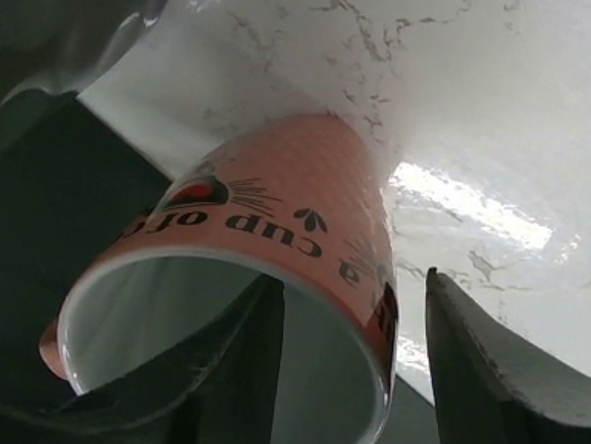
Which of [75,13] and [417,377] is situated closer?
[75,13]

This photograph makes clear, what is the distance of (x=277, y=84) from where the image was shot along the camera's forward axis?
181mm

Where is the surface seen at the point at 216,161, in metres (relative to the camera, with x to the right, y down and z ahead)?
(-0.020, -0.015, 0.154)

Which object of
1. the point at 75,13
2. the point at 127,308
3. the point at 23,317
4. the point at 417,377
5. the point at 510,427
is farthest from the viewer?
the point at 23,317

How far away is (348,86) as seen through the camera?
0.176 meters

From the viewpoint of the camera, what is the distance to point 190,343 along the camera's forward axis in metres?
0.102

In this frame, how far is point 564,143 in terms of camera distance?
170 millimetres

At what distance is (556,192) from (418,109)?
51 millimetres

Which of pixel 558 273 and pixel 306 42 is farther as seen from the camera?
pixel 558 273

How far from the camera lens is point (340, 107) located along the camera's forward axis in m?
0.181

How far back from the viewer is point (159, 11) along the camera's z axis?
171mm

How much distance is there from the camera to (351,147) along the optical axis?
0.174 metres

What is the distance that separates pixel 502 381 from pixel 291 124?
0.112 m

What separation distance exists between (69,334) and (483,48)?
0.416 ft

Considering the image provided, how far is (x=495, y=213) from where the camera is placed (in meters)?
0.188

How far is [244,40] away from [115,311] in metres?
0.084

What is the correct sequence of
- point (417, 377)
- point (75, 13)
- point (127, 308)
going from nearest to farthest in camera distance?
1. point (75, 13)
2. point (127, 308)
3. point (417, 377)

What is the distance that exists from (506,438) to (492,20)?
0.124 meters

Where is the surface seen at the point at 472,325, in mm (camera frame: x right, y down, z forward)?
(31, 18, 103)

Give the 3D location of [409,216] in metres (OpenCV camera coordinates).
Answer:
(0.038, -0.002, 0.196)

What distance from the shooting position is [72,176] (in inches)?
8.50

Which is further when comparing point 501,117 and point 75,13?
point 501,117
